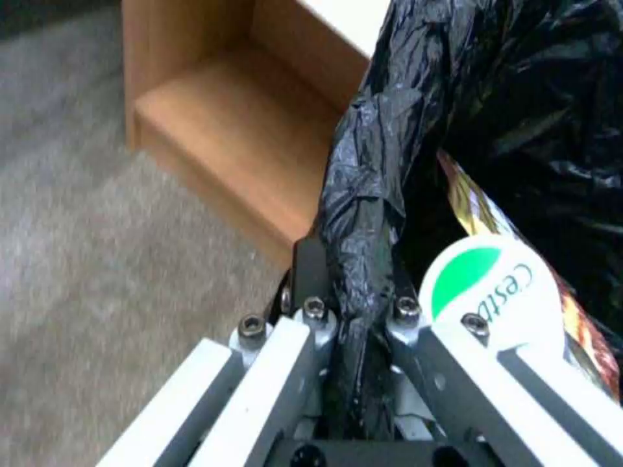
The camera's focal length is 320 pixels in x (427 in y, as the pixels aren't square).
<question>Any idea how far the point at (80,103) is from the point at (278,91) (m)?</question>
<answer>0.322 m</answer>
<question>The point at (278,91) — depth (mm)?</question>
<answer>590 mm</answer>
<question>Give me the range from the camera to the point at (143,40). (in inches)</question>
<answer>16.0 in</answer>
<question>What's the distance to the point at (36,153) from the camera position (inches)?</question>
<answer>17.1 in</answer>
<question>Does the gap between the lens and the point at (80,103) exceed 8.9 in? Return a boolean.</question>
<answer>true</answer>
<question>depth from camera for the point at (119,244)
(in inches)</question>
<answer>16.4 in</answer>
